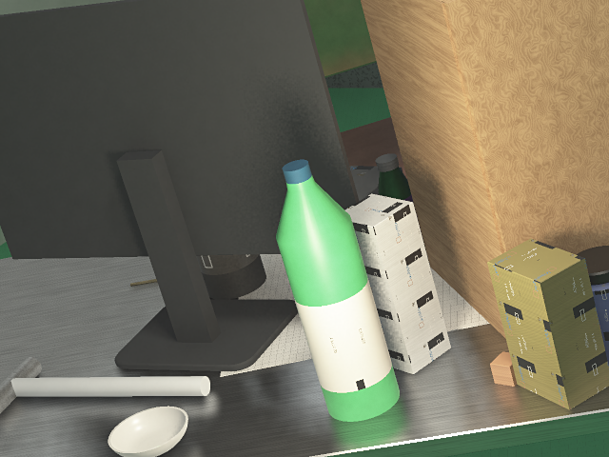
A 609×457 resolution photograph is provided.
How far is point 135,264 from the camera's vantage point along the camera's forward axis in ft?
8.220

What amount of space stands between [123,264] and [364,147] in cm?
114.8

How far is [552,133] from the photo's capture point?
1.843m

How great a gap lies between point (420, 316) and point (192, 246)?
0.341m

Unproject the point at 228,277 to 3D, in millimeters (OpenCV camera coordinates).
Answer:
(-105, 68, 2288)

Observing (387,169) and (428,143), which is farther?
(387,169)

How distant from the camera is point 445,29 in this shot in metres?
1.780

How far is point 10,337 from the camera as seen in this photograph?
238.4cm

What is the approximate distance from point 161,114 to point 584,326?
0.604 m

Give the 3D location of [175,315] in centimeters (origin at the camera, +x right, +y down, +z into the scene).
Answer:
(-17.1, 11.5, 217.9)

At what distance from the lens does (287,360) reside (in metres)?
2.094

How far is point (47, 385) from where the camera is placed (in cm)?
216.4

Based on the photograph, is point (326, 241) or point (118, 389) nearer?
point (326, 241)

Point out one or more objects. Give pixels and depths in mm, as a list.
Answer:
- box (400,281): 1938 mm
- block (503,369): 1889 mm

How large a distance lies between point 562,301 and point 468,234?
23.8 cm

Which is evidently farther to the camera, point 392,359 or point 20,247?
point 20,247

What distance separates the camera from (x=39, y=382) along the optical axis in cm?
217.3

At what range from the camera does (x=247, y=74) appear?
77.57 inches
